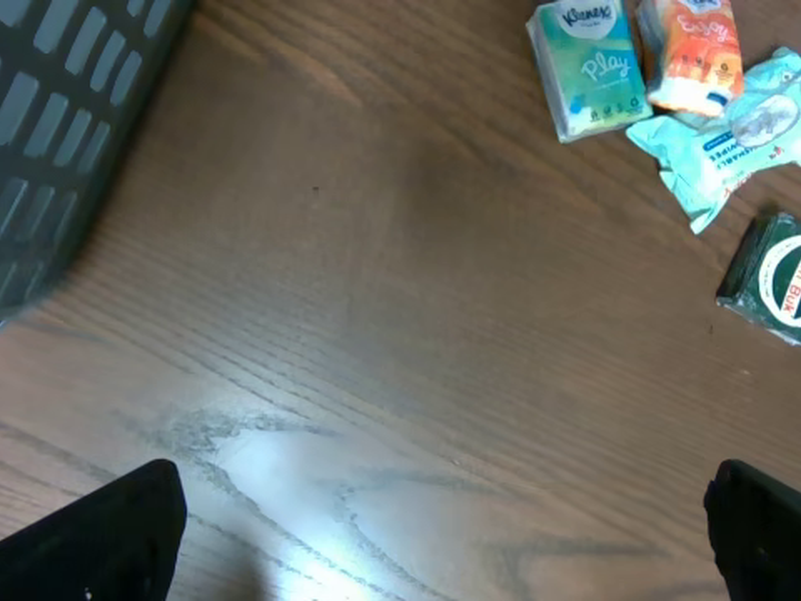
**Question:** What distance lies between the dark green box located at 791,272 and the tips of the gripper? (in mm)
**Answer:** About 317 millimetres.

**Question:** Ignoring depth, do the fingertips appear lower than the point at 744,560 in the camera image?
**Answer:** No.

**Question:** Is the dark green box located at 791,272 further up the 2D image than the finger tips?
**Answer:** Yes.

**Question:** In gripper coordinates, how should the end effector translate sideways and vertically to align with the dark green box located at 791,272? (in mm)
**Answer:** Right: 212 millimetres; down: 55 millimetres.

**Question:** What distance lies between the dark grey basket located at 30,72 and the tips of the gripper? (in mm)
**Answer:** About 199 millimetres.

